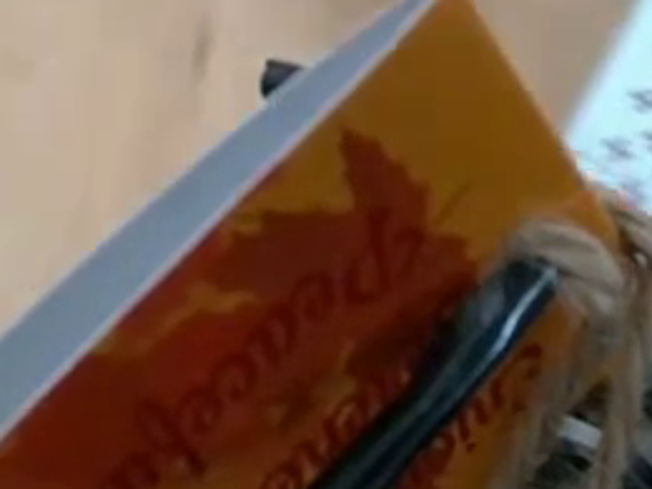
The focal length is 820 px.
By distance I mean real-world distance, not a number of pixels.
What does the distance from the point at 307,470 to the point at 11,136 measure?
299 mm

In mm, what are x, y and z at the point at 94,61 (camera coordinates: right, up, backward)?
(-96, 77, -340)

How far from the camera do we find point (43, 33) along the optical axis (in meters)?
0.341

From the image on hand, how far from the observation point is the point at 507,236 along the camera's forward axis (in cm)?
6.7

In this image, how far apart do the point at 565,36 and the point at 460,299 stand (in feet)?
1.054

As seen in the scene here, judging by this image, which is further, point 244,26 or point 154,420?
point 244,26

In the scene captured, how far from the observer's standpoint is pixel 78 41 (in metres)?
0.342

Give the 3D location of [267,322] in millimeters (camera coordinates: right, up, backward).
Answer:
(-4, -6, -61)

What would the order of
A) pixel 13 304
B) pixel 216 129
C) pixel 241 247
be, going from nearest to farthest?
pixel 241 247, pixel 13 304, pixel 216 129

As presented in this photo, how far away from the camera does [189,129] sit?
33.6cm

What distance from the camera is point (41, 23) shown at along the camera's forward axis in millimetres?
342

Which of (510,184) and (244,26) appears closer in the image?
(510,184)

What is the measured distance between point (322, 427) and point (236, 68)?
295 mm

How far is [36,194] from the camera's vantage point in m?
0.326

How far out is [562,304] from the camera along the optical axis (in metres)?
0.070

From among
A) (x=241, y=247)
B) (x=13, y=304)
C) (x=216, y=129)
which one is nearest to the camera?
(x=241, y=247)

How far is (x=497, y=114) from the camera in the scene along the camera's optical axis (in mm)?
63

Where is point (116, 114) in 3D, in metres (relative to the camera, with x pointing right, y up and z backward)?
(-0.086, 0.054, -0.335)

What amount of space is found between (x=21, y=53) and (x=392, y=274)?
315mm

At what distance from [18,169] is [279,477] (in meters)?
0.292

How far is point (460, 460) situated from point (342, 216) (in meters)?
0.025

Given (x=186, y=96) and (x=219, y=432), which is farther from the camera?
(x=186, y=96)

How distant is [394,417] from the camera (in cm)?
6.6
